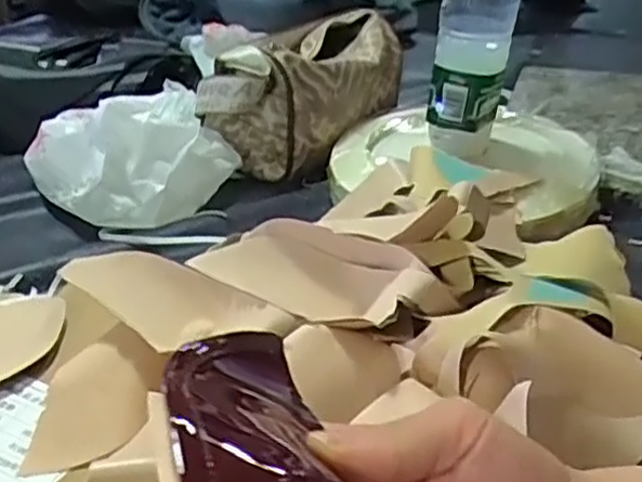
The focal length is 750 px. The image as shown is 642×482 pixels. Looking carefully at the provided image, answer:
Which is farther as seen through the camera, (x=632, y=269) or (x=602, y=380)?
(x=632, y=269)

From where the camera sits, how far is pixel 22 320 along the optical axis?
50.7 centimetres

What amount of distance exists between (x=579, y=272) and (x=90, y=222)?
1.304 feet

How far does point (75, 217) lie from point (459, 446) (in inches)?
19.28

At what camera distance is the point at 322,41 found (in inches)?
29.86

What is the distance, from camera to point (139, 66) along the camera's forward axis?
2.710ft

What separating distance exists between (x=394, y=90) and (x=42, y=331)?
0.463 meters

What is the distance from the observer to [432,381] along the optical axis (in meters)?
0.405

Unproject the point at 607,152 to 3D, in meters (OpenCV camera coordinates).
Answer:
(0.290, -0.090, 0.764)

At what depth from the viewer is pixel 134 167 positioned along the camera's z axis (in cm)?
62.9

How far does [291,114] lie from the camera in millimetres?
680

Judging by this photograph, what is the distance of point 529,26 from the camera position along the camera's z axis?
1216mm

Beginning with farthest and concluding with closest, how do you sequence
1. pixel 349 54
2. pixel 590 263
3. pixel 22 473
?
pixel 349 54
pixel 590 263
pixel 22 473

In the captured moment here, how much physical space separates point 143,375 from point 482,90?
1.207 ft

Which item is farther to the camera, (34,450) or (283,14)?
(283,14)

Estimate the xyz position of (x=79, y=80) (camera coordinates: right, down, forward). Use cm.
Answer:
(-26.6, -17.6, 81.0)

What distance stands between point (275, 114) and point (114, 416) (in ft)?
1.132

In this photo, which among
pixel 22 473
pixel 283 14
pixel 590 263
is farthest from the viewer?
pixel 283 14

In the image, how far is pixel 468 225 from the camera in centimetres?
49.9

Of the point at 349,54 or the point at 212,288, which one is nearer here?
the point at 212,288

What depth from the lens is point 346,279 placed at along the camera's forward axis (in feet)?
1.571

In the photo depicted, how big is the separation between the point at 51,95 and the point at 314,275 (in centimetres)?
47.7

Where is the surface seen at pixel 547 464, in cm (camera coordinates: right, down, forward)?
(7.6, 7.5, 25.6)
